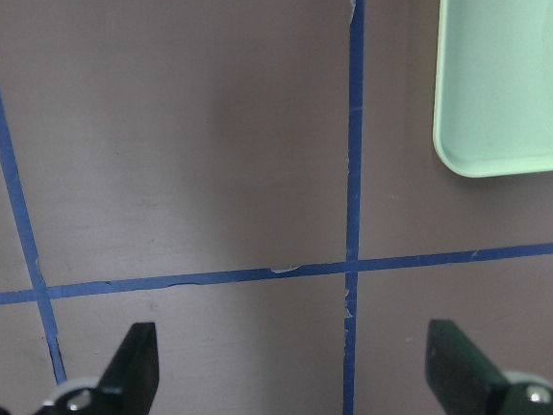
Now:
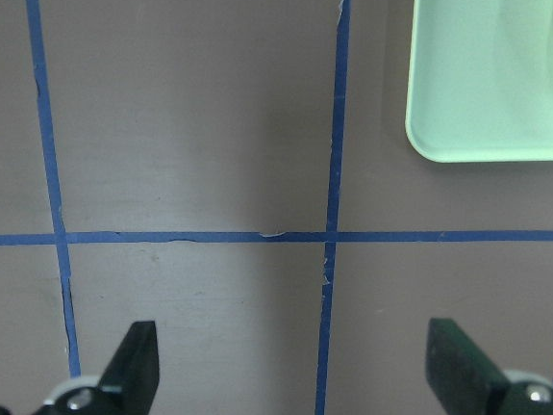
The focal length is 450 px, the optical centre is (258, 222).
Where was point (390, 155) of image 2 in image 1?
[416, 171]
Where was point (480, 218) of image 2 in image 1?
[517, 232]
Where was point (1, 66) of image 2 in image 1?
out of view
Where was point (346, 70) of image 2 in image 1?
[363, 78]
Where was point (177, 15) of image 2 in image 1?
[156, 25]
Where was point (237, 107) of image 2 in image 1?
[236, 129]
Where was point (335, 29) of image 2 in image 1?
[348, 29]
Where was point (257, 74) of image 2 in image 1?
[258, 89]
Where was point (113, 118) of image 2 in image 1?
[89, 153]
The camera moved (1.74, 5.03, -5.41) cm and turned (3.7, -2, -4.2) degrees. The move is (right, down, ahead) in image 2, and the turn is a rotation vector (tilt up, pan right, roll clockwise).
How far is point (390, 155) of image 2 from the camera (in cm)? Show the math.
Same point in image 1: (416, 171)
Lens distortion: small
With the camera's turn undone = (416, 171) rotated by (-3.7, 2, 4.2) degrees = (435, 212)
Shift in y = 212 - 155 = 57 px
Pixels from centre = 212 - 222 = -10 px
Depth = (focal length * move down - pixels from centre * move ahead) / shift = (450 * 5.03 - (-10) * (-5.41)) / 57 = (2263.5 - 54.1) / 57 = 2209.4 / 57 = 38.8 cm
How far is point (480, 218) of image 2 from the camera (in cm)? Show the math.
Same point in image 1: (517, 232)
Lens distortion: small
With the camera's turn undone = (517, 232) rotated by (-3.7, 2, 4.2) degrees = (537, 282)
Shift in y = 282 - 218 = 64 px
Pixels from centre = 282 - 222 = 60 px
Depth = (focal length * move down - pixels from centre * move ahead) / shift = (450 * 5.03 - 60 * (-5.41)) / 64 = (2263.5 - (-324.6)) / 64 = 2588.1 / 64 = 40.4 cm
